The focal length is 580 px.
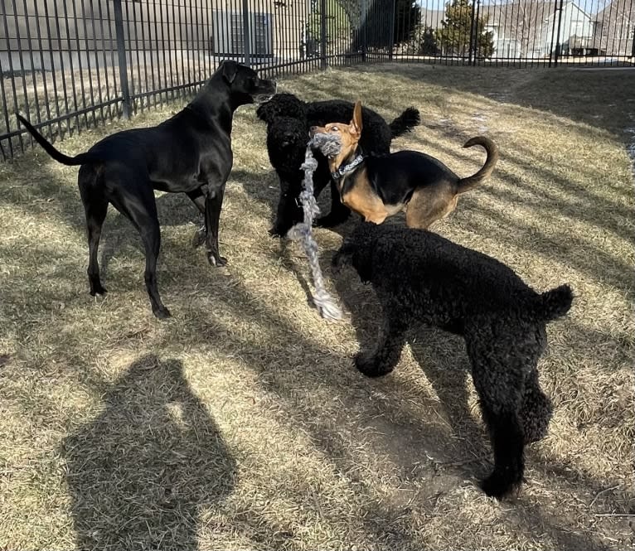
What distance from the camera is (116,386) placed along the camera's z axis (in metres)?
3.27

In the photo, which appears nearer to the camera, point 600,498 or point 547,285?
point 600,498

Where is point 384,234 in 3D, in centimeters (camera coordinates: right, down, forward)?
(38, -23, 332)

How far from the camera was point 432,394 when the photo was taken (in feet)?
10.9

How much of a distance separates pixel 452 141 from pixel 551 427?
629 centimetres

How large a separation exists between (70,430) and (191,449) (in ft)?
2.13

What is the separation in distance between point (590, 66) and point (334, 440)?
58.8 ft

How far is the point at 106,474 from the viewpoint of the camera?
2.70m

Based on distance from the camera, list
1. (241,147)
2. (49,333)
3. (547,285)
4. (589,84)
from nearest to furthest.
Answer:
1. (49,333)
2. (547,285)
3. (241,147)
4. (589,84)

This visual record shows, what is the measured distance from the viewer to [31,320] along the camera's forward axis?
3.85 metres

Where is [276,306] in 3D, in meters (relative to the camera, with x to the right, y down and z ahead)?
(-0.30, 0.23, 4.14)

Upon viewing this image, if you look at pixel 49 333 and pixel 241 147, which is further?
pixel 241 147

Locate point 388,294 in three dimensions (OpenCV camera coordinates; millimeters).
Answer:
(388, 104, 3154)

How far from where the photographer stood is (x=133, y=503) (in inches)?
100

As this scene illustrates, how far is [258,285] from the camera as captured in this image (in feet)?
14.5

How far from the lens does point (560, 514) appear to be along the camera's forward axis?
2596 millimetres

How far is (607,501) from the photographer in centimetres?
267

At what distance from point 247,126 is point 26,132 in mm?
2927

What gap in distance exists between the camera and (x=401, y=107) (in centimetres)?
1020

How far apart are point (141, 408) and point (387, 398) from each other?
1.35 m

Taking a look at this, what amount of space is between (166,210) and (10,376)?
266cm

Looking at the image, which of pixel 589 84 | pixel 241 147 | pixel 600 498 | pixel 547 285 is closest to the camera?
pixel 600 498

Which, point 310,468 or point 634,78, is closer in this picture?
point 310,468
